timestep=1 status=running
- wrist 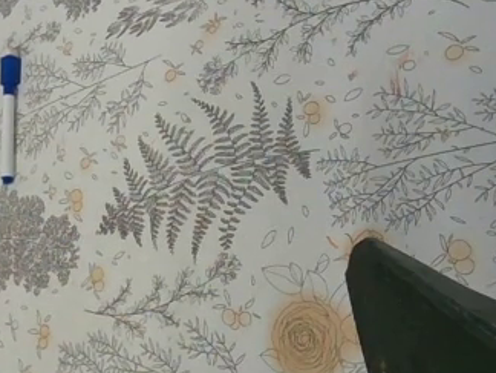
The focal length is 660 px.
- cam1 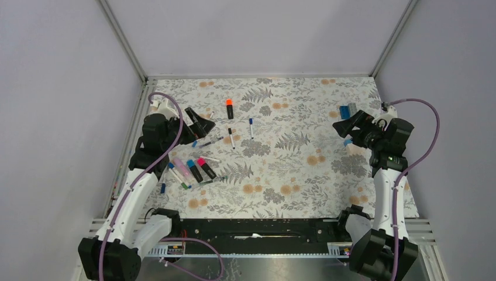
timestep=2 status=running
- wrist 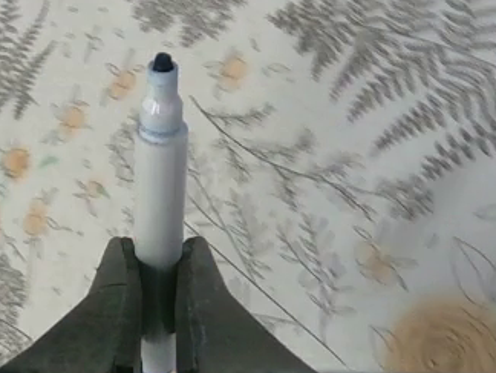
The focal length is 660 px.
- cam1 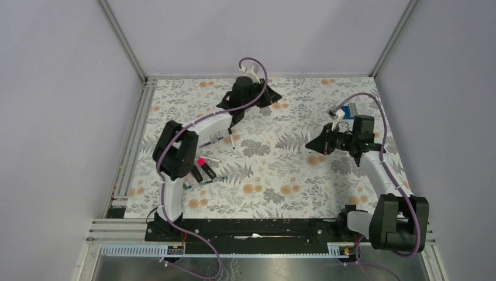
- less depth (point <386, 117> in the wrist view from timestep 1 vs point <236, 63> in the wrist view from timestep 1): Point <386, 117> in the wrist view from timestep 1.
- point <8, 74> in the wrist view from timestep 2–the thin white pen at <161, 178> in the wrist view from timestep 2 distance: 0.294 m.
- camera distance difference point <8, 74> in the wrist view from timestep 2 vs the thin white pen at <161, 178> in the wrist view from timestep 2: 0.259 m.
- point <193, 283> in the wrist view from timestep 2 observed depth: 0.112 m.
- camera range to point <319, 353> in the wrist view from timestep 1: 0.349 m.
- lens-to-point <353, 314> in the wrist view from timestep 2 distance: 0.270 m.
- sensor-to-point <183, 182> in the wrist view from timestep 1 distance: 0.413 m.
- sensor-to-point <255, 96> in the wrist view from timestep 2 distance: 0.305 m.
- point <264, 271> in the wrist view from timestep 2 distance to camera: 0.288 m.
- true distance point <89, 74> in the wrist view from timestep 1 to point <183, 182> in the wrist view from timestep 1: 0.124 m.
